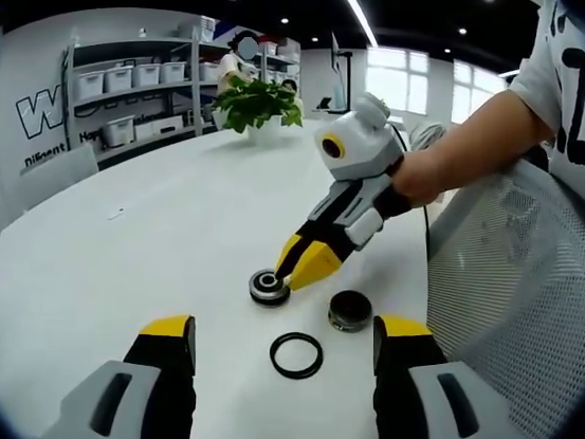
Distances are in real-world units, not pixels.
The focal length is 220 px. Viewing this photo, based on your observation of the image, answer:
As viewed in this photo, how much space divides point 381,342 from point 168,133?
2564mm

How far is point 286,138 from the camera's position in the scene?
1028 mm

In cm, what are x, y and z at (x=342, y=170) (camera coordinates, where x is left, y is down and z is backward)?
(-5.2, -5.1, -22.8)

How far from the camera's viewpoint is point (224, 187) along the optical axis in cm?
49.5

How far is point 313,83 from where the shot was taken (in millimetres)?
4876

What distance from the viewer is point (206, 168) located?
628 millimetres

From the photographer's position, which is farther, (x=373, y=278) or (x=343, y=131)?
(x=373, y=278)

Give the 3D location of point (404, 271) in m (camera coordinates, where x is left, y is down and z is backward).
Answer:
(-0.146, 0.068, -0.261)

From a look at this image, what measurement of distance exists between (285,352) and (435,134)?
1.167 meters

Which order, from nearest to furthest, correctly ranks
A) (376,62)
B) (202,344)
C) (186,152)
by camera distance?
(202,344), (186,152), (376,62)

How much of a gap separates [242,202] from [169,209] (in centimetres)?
15.3

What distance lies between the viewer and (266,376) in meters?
0.153

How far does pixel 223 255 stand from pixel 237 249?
0.072 feet

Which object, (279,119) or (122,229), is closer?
(122,229)

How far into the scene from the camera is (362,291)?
0.778 ft

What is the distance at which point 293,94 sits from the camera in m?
0.806

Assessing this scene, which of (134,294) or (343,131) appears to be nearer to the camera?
(343,131)

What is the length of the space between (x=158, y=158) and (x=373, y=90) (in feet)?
17.195

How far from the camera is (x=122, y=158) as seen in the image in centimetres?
193.1

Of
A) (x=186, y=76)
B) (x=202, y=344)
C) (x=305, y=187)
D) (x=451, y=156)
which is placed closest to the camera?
(x=202, y=344)

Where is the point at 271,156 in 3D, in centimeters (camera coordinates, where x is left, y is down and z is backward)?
(7.2, -21.5, -73.6)

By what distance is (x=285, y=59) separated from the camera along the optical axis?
340.4 cm

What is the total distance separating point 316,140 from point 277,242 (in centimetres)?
15.7
